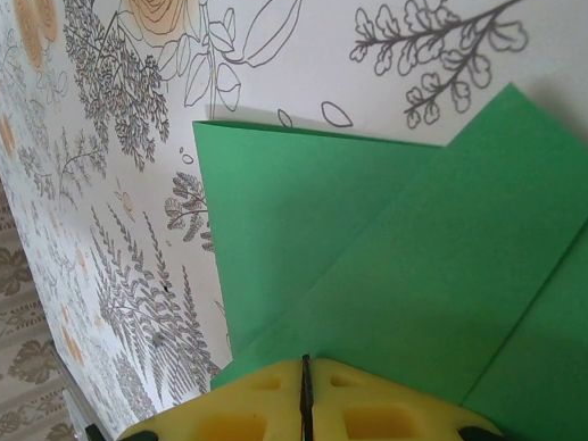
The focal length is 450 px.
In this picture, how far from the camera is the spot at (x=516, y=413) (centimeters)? Approx. 6.1 centimeters.
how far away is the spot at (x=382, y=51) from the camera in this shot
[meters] Approx. 0.060 meters.
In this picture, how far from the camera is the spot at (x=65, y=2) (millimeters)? Approx. 158 millimeters.
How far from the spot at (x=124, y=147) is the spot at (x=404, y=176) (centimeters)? Approx. 11.8 centimeters.
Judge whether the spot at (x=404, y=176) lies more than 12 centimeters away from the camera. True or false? False.
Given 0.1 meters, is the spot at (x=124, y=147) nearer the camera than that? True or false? False.
